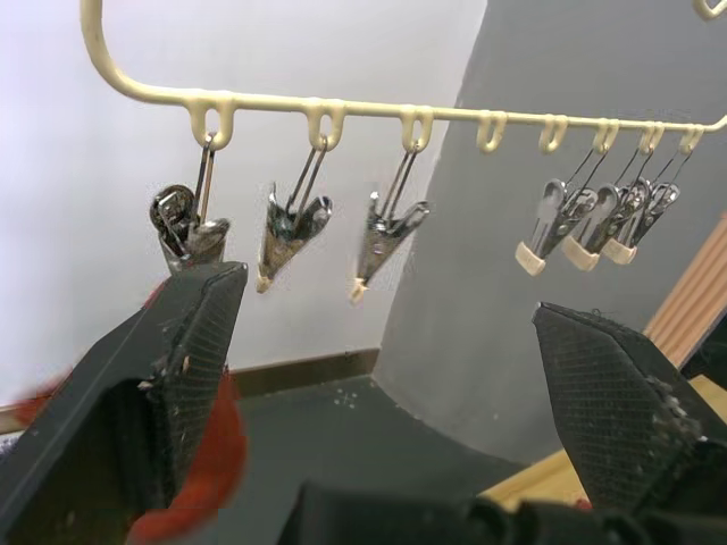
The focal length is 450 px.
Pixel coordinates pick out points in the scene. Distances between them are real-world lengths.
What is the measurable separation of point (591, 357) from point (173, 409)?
73 millimetres

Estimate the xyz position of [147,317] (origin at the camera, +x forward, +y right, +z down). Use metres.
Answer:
(0.070, -0.034, 0.007)

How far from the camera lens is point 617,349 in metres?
0.077

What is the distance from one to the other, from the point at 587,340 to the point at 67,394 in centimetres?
8.7

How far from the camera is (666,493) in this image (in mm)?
64

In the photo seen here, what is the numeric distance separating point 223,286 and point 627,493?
0.078 meters

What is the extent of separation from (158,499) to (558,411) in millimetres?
78

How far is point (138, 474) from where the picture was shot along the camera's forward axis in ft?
0.220

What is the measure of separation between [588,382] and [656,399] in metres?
0.016

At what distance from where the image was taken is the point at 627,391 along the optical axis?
0.238ft

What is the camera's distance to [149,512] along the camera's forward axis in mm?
71

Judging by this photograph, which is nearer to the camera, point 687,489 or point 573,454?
point 687,489

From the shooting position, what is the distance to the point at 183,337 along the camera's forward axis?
68mm

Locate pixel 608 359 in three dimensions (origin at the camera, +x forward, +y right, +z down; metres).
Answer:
(0.078, 0.043, 0.015)

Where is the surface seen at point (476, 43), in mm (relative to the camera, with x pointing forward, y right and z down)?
(885, 224, -456)

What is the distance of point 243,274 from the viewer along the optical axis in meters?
0.104

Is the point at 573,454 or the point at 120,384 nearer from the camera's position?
the point at 120,384

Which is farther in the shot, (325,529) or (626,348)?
(626,348)

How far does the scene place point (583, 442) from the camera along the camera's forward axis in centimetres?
8.4

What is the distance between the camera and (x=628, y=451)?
7.1cm
